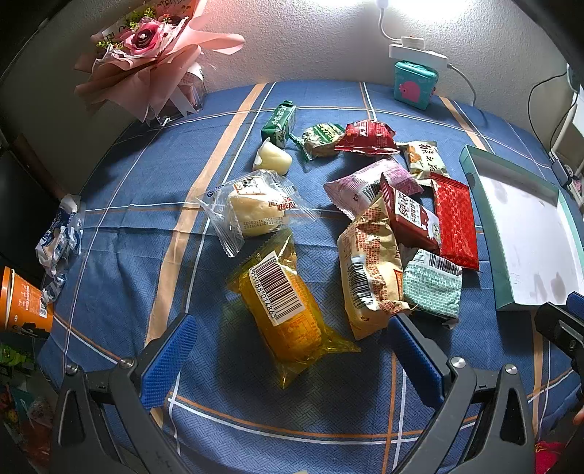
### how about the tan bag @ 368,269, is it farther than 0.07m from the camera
yes

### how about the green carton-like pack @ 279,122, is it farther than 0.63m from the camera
no

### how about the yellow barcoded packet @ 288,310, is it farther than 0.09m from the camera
yes

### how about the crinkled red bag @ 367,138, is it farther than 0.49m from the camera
no

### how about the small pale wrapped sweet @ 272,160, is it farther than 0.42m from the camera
no

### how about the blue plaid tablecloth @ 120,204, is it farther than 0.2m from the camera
yes

